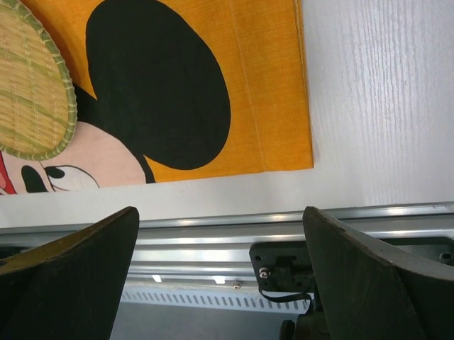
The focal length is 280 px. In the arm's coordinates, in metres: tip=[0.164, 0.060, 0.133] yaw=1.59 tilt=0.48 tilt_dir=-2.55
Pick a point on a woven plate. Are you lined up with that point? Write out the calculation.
Woven plate: pixel (38, 111)
Where the gripper would land: (258, 136)
Offset right in the image ≈ -0.240 m
Offset up in the image ≈ 0.006 m
Image right, in the arm's axes = (cos(yaw), sin(yaw)) = (cos(1.59), sin(1.59)) = (-0.019, 1.000)
Image up, in the arm's axes = (-sin(yaw), cos(yaw)) = (-1.000, -0.019)
Move = offset right × image right + offset up × image up = -0.240 × (-0.019, 1.000) + 0.006 × (-1.000, -0.019) = (-0.001, -0.240) m
Target = tip + move = (0.164, 0.060) + (-0.001, -0.240) = (0.163, -0.180) m
Length of the move = √((-0.001)² + (-0.240)²) = 0.240 m
Lined up (within 0.02 m)? 0.240 ≥ 0.02, so no
